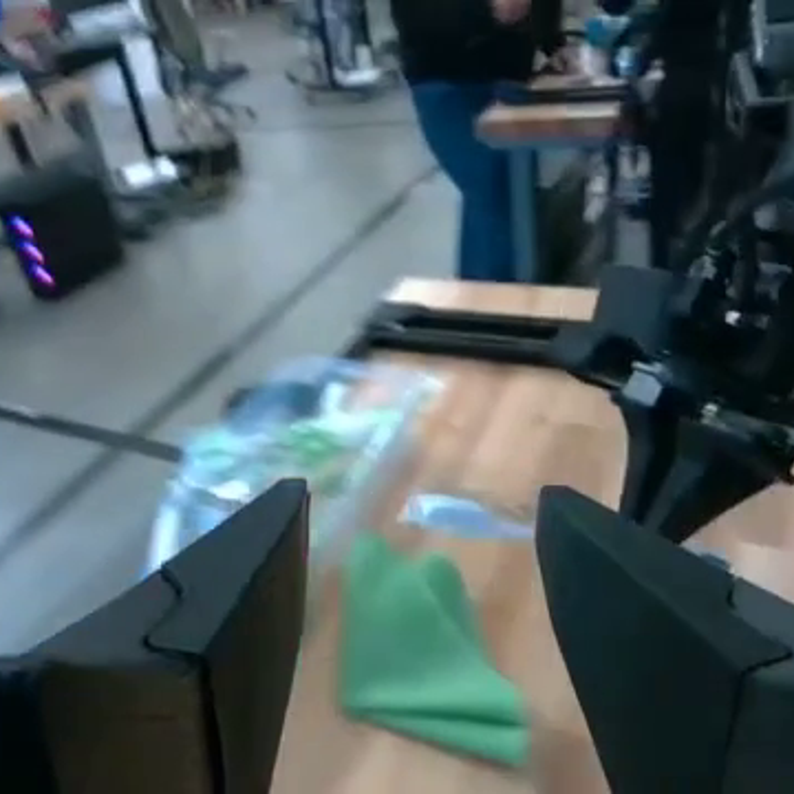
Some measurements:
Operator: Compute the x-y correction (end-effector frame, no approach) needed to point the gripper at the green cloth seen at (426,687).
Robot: right: 33 mm / down: 277 mm
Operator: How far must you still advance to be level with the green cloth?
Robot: 276 mm
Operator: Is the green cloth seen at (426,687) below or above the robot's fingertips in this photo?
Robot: below
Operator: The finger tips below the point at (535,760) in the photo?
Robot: no
